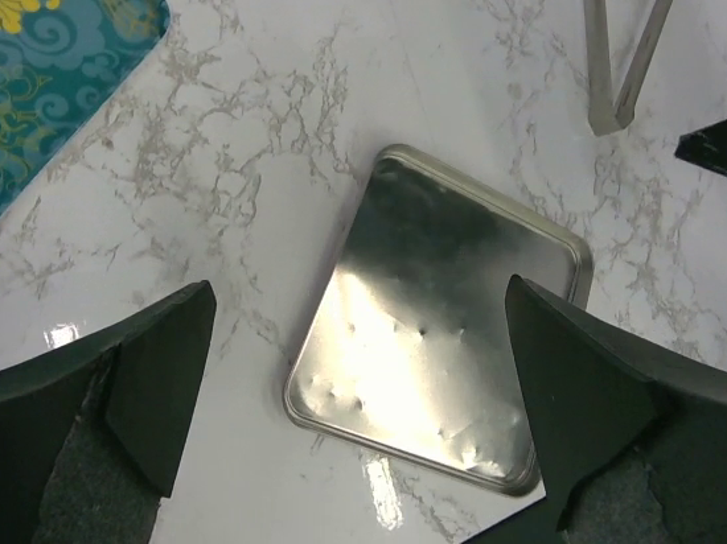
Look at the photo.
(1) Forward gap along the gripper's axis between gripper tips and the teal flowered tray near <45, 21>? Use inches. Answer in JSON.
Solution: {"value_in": 7.4}
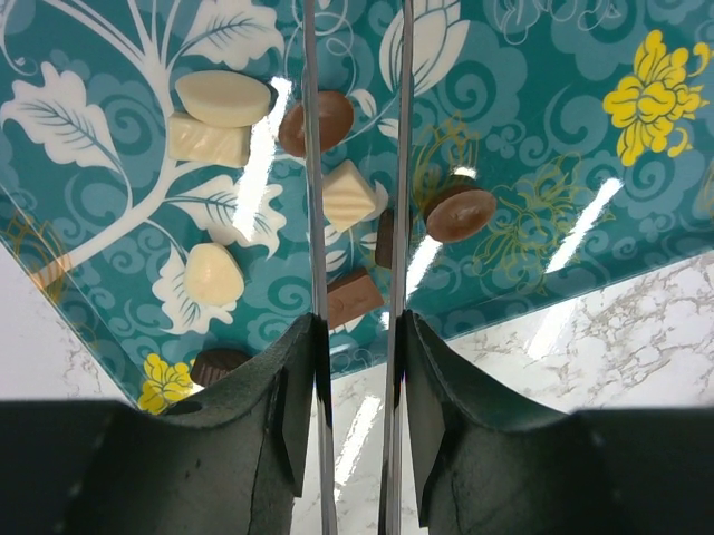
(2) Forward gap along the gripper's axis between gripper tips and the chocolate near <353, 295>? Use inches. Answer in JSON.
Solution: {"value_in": 2.3}
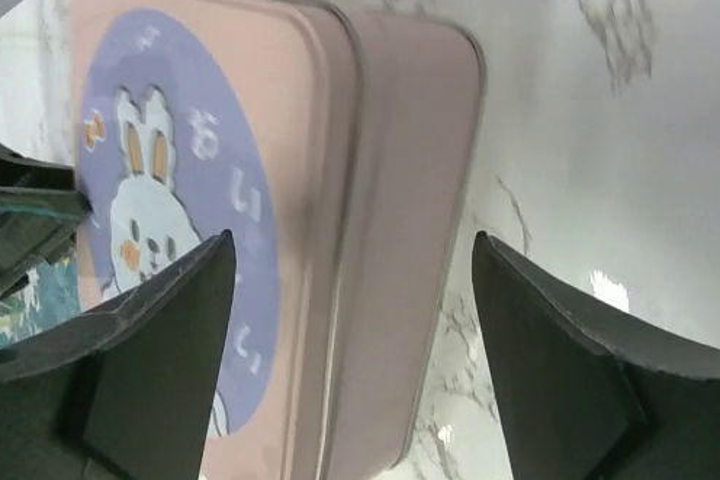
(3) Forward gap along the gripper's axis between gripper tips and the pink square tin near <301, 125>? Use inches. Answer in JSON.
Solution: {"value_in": 0.9}
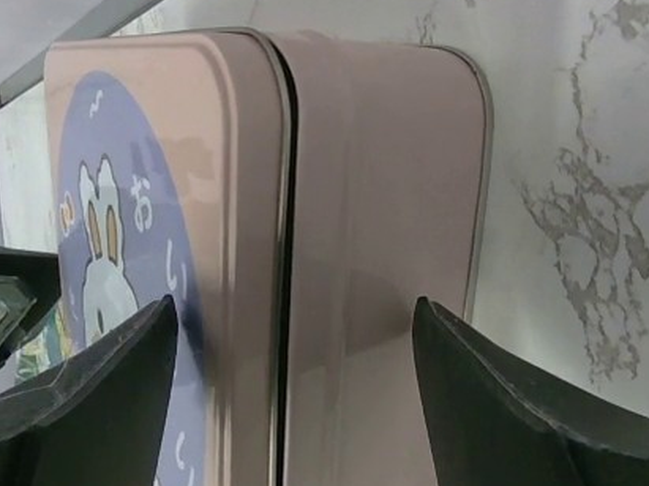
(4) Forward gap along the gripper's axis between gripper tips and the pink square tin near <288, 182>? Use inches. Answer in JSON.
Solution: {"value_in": 0.4}
